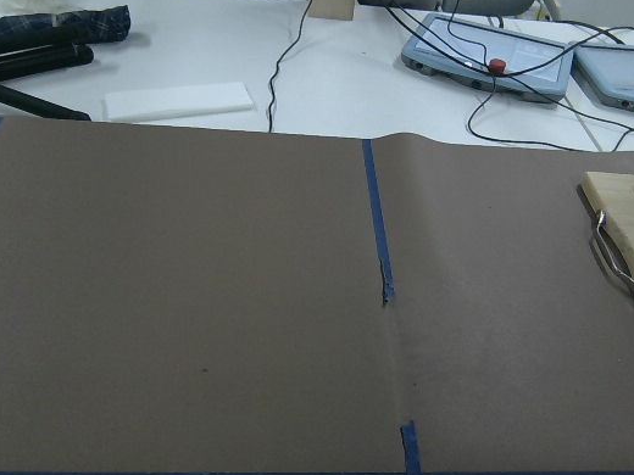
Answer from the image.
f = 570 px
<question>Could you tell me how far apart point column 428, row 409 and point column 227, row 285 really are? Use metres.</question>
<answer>Roughly 0.189m.</answer>
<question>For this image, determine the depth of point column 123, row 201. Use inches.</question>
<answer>Roughly 21.3in.</answer>
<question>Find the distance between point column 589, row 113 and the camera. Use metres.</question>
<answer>Roughly 0.958m.</answer>
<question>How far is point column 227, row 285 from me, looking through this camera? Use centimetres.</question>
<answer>Roughly 47.4cm.</answer>
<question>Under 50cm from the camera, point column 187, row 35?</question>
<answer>No.</answer>
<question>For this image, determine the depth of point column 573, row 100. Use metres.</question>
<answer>Roughly 0.990m.</answer>
